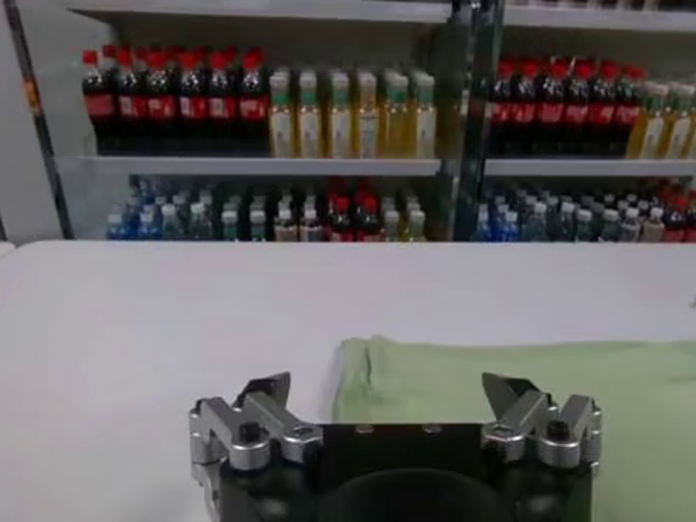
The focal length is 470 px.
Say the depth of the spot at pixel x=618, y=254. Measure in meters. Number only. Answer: 0.524
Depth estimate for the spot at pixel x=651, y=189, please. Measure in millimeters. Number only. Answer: 1438
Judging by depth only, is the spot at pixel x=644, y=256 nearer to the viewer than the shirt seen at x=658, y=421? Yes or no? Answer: No
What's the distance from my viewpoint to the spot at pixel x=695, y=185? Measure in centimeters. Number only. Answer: 161.7
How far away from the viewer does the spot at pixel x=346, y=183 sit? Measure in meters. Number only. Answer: 1.415
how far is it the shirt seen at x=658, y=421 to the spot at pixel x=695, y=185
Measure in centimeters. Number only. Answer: 171.9
